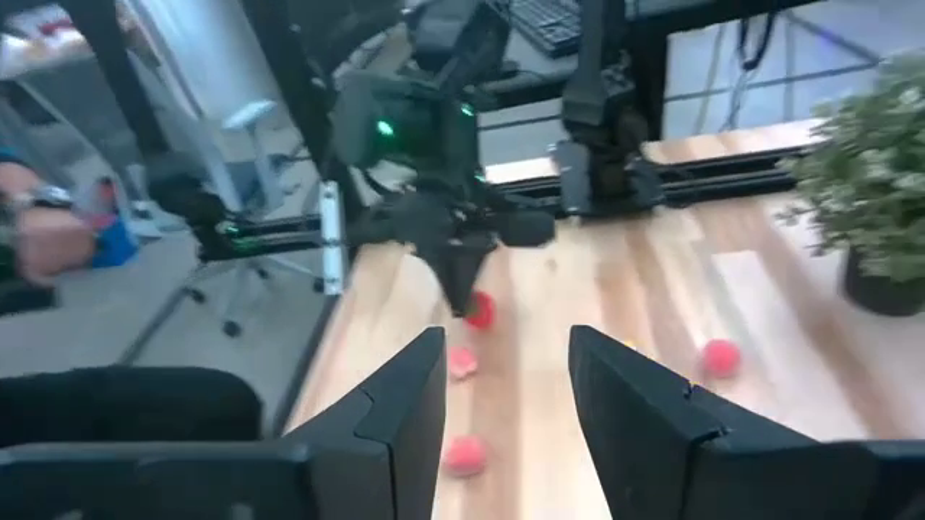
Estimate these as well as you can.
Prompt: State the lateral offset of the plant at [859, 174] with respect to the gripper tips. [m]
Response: 0.28m to the right, more or less.

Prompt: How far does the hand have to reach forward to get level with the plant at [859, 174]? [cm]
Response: The plant at [859, 174] is 25cm ahead.

